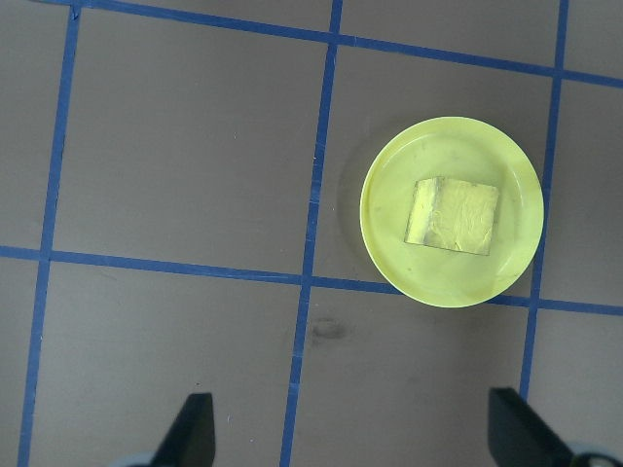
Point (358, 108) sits 44.1 cm from the camera.
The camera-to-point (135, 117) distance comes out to 42.1 cm.
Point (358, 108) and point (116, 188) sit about 24.3 cm from each other.
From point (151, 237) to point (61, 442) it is 20.9 cm.
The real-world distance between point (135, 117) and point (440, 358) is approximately 37.8 cm.
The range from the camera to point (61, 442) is 41.9 cm.
